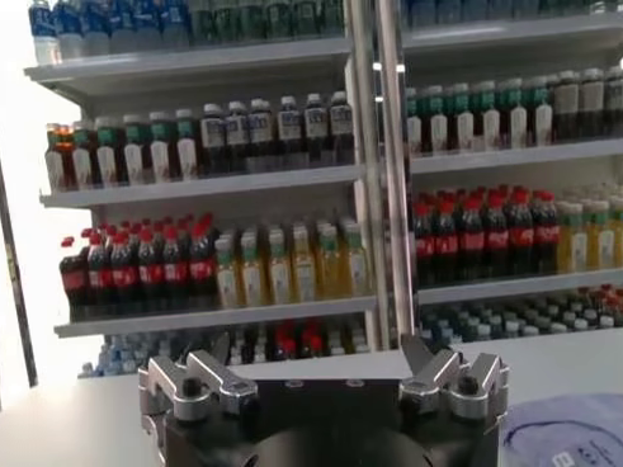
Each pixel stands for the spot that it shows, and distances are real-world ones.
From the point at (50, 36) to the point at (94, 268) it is 25.5 in.
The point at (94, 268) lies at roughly 43.9 in from the camera.
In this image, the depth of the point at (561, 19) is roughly 46.6 in.
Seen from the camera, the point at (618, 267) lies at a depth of 47.9 in.
